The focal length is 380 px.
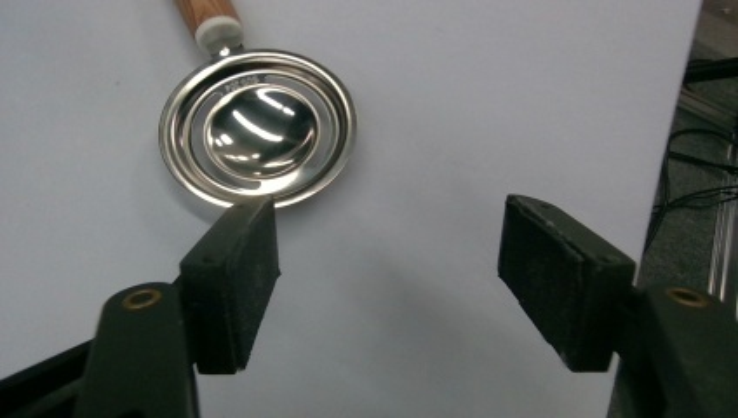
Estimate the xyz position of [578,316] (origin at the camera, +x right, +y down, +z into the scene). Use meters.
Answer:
(0.040, 0.021, 0.072)

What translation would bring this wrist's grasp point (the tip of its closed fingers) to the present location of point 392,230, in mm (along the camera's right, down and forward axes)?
(1, 2, 36)

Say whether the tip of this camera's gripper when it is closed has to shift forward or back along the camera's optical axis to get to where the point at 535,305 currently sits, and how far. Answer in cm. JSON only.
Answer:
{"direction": "back", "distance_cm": 2.6}

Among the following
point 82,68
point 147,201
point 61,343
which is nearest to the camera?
point 61,343

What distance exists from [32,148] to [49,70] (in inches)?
1.54

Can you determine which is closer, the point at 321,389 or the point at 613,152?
the point at 321,389

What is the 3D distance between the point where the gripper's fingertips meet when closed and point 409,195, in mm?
45

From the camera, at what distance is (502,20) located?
0.202 meters

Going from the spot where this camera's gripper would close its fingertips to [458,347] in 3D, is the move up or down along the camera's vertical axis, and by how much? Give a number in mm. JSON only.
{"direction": "down", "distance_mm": 42}

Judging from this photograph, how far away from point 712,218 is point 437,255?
127.9 centimetres

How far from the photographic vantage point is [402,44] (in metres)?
0.187

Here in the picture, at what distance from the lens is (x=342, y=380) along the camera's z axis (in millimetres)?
125

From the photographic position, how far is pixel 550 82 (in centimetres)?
18.7

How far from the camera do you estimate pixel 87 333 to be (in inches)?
4.84

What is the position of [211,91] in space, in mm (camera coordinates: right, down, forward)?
(-62, -46, 149)

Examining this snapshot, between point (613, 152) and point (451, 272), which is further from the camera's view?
point (613, 152)

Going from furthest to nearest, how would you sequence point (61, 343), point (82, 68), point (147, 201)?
point (82, 68), point (147, 201), point (61, 343)

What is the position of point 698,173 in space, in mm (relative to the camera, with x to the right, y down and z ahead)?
(930, -99, 1056)

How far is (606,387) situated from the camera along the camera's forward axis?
0.132 meters

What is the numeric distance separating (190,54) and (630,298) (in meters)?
0.186

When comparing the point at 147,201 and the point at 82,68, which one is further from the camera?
the point at 82,68

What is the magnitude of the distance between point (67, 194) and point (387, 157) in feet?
0.405

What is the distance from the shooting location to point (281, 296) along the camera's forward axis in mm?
134

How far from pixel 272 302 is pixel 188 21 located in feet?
0.403

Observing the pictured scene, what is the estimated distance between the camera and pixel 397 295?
0.138 meters

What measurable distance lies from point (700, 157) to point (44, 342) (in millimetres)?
1427

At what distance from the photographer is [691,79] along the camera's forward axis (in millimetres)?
1101
